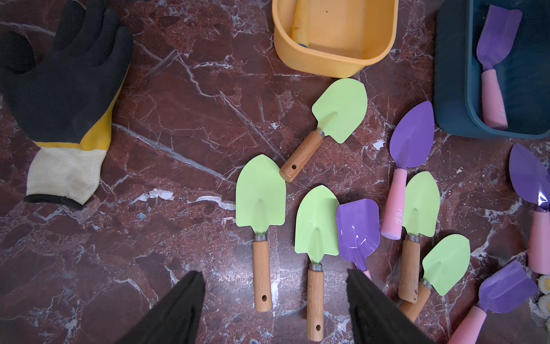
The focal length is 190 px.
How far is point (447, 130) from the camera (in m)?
0.32
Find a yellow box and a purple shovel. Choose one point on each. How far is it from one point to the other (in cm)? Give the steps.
Yellow box: at (352, 26), depth ≈ 30.8 cm
Purple shovel: at (411, 142), depth ≈ 31.7 cm
Difference across the image ≈ 20.0 cm
Depth difference = 31.7 - 30.8 = 0.9 cm
Straight-line distance = √(difference across the image² + depth difference²) = √(20.0² + 0.9²) = 20.0 cm
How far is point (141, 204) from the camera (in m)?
0.26
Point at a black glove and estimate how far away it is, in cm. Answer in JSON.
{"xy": [62, 93], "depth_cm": 22.1}
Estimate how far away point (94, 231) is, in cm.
25.1
